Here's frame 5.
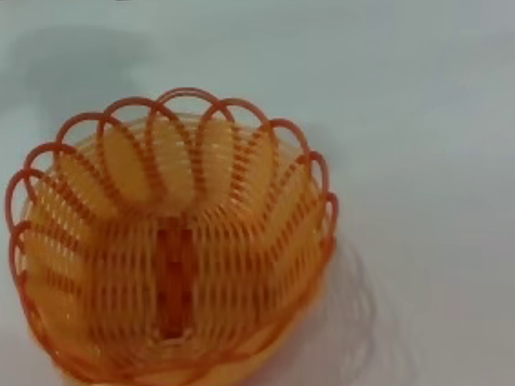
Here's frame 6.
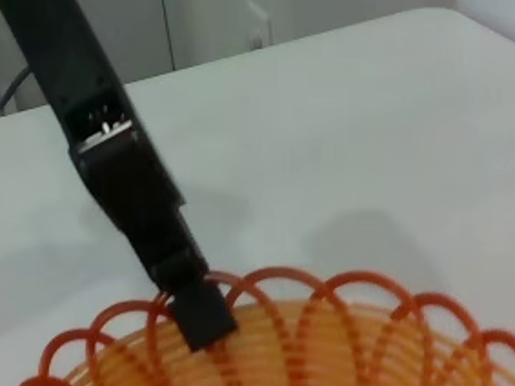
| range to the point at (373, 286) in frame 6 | 57.3 cm. |
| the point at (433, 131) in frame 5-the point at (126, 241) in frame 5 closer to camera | The point at (126, 241) in frame 5. |
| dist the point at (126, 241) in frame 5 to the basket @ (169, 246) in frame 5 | 2.3 cm. |
